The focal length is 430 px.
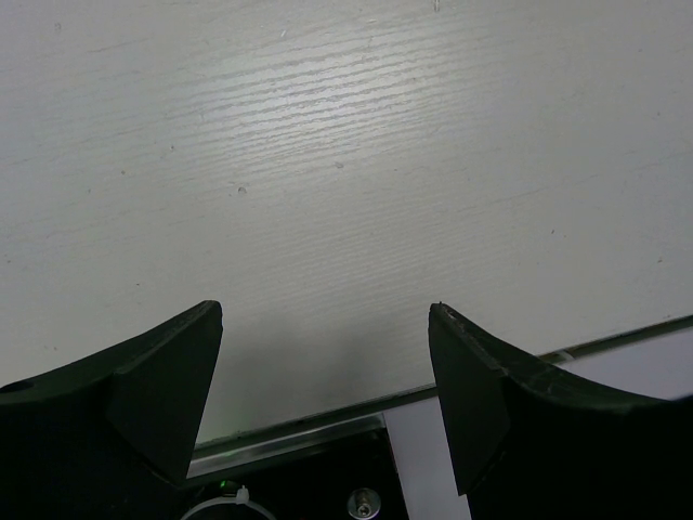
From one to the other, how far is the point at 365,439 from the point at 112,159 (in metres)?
0.207

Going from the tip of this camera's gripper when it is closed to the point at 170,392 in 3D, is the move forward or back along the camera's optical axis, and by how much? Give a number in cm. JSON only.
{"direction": "back", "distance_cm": 4.3}

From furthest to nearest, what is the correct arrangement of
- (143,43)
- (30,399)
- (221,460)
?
1. (221,460)
2. (143,43)
3. (30,399)

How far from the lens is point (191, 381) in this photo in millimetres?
121

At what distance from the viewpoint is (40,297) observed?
0.229 metres

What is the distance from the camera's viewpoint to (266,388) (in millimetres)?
240

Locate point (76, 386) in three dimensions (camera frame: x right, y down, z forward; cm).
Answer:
(-4.7, 2.2, 7.5)

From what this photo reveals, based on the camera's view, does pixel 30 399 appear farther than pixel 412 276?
No

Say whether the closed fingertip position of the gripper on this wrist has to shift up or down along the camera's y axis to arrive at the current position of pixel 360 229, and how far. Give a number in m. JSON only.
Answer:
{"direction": "up", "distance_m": 0.036}

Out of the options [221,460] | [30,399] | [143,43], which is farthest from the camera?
[221,460]

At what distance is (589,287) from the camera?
0.792ft

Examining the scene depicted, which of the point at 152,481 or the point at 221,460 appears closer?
the point at 152,481

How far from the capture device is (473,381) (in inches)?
3.83

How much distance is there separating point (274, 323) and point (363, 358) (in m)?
0.054

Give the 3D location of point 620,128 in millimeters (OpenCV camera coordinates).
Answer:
(156, -75, 233)

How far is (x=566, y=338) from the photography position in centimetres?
24.4

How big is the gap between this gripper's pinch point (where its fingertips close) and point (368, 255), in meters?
0.090

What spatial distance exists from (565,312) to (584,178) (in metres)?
0.076

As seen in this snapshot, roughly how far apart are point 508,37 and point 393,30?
0.203ft

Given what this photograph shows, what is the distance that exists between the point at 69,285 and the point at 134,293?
0.115 ft

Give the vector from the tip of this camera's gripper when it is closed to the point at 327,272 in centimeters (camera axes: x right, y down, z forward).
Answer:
(-0.1, -1.2, 8.5)

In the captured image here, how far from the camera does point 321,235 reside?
0.232m

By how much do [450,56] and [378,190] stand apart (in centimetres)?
8.0

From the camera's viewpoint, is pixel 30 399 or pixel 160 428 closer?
pixel 30 399

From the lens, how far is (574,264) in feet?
0.786

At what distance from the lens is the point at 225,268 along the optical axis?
23.1cm

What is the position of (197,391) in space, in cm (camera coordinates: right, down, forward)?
(-4.2, 3.8, 12.6)
